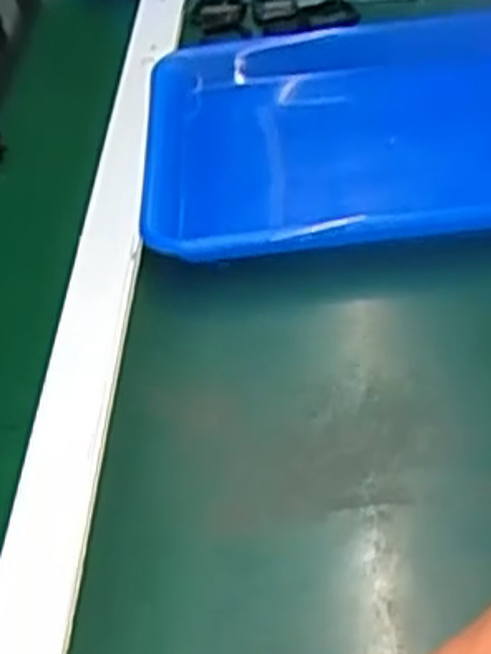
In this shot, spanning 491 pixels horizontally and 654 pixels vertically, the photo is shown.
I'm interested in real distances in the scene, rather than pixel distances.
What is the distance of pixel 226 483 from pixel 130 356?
115mm

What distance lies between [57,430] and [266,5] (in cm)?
48.8

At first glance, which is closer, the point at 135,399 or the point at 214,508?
the point at 214,508

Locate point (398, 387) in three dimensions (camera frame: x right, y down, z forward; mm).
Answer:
(83, 33, 517)

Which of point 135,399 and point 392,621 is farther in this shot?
point 135,399

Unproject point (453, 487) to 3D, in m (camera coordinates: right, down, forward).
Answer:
(0.101, 0.078, 0.458)

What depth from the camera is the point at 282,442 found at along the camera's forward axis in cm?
50.4

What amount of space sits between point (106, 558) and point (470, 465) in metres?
0.180

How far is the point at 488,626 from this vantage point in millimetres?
324

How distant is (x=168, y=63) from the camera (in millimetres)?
755

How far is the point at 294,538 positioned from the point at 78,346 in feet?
1.975

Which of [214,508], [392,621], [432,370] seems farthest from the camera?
[432,370]

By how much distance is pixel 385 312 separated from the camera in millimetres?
578

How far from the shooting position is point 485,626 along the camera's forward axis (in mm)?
324

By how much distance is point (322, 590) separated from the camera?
43.1 cm

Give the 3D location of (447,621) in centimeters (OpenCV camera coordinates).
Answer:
(8.8, 12.9, 40.9)

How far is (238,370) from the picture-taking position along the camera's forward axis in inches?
21.63

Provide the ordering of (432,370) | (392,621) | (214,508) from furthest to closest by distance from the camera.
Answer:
(432,370) → (214,508) → (392,621)

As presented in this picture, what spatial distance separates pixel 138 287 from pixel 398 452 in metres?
0.210

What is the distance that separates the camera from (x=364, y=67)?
0.731m

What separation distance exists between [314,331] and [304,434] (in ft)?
0.289

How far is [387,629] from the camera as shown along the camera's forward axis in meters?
0.411
